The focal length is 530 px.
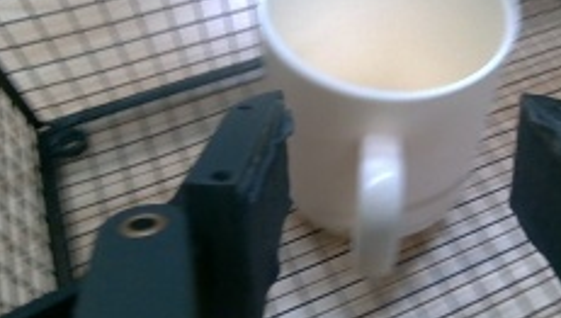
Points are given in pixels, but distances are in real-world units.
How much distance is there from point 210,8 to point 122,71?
63mm

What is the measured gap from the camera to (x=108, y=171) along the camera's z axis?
255 millimetres

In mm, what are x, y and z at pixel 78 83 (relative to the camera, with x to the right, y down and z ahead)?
(-103, -39, 286)

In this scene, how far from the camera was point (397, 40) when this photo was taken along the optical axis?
0.210 meters

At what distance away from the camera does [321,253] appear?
22.2cm

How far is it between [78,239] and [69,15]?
0.473 ft

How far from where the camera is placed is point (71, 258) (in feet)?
0.761

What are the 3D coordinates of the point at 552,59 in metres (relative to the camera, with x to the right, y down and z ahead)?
(0.151, -0.055, 0.272)

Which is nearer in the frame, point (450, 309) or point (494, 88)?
point (494, 88)

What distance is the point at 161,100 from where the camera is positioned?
10.78 inches

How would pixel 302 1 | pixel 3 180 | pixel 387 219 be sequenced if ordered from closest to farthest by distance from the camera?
pixel 387 219 → pixel 302 1 → pixel 3 180

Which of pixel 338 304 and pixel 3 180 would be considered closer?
pixel 338 304

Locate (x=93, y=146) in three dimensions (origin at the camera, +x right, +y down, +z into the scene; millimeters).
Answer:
(-87, -6, 263)

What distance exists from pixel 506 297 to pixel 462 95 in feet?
0.346

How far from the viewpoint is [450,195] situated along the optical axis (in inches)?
7.50

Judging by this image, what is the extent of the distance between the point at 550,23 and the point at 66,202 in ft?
0.893

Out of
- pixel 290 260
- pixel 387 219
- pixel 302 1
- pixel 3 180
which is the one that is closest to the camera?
pixel 387 219

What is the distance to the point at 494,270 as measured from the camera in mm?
212

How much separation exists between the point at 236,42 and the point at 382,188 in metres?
0.173

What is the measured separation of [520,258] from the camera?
21.3cm

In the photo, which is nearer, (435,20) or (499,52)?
(499,52)

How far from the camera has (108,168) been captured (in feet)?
0.839

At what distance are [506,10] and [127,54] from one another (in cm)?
20.7
